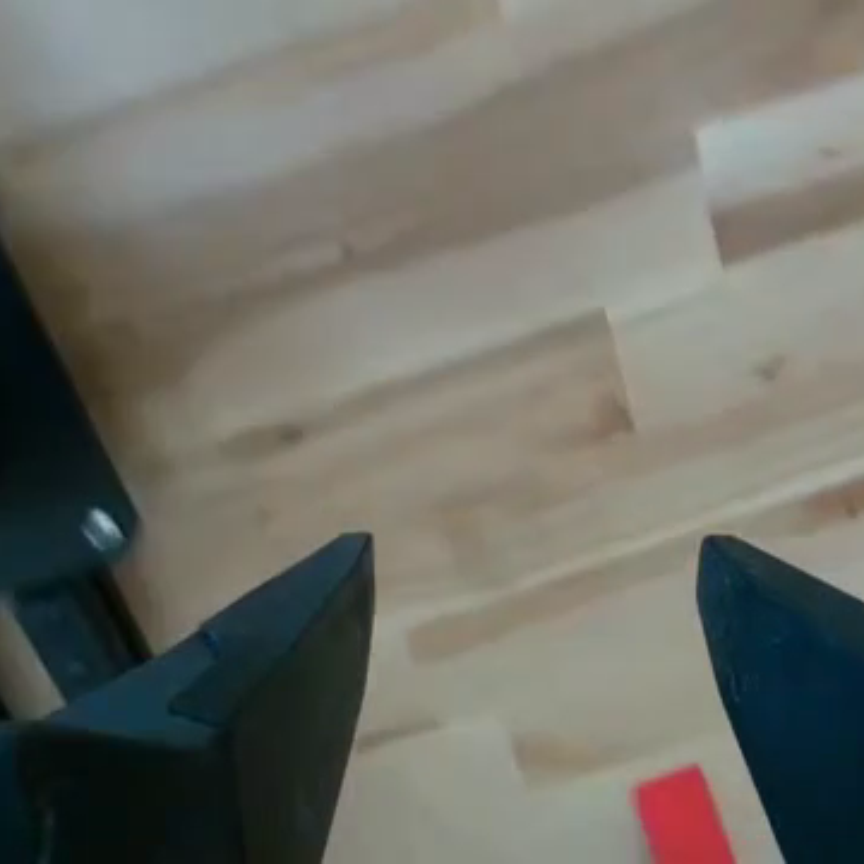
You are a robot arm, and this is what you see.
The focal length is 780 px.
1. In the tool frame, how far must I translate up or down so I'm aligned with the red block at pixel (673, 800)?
It's 19.0 cm down.
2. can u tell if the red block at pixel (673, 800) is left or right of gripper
Hmm, right.
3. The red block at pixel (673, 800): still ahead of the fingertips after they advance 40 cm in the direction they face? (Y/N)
N.
